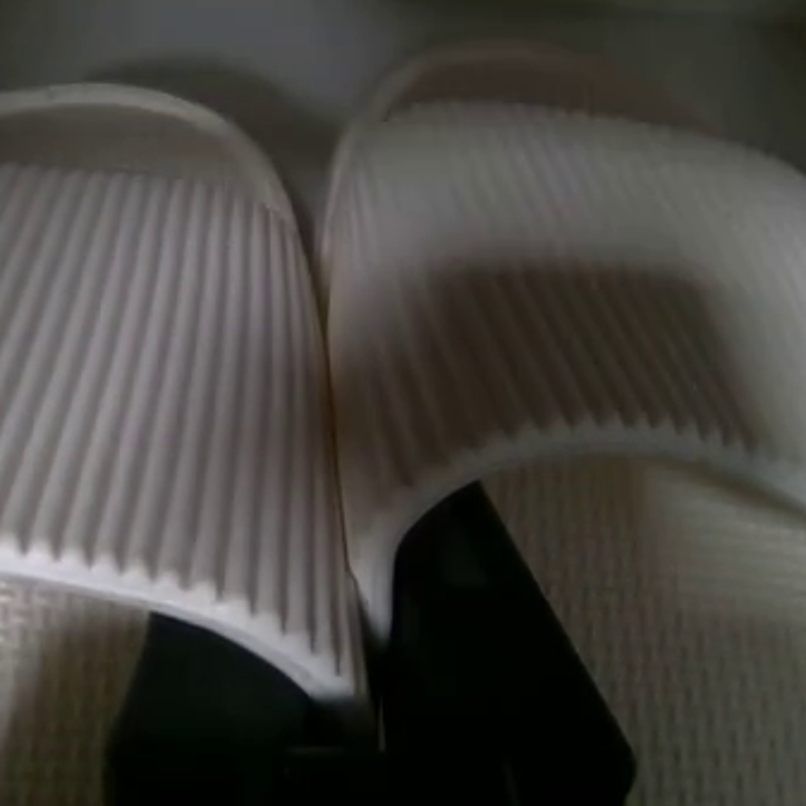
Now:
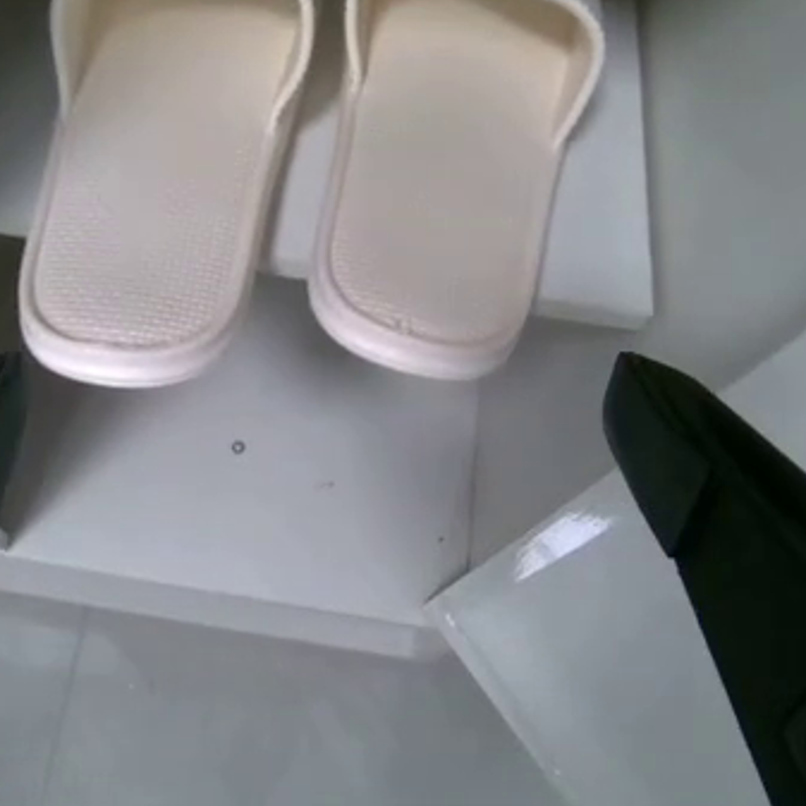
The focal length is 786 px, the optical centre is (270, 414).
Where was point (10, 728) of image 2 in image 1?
out of view
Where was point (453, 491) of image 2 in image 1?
out of view
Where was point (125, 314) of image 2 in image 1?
out of view
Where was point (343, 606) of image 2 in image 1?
out of view
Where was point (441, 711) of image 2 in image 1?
out of view
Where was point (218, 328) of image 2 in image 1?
out of view
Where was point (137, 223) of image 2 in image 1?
out of view
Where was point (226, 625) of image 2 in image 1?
out of view
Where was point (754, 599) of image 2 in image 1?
on the gripper
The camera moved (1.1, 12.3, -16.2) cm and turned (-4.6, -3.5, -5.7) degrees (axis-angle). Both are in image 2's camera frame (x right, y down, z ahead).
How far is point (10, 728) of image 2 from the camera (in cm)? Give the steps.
Same point in image 1: out of view, so can't triangulate
Depth by eye ≈ 56.2 cm
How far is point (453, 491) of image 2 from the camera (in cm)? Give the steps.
Same point in image 1: out of view, so can't triangulate
Depth by eye ≈ 46.0 cm
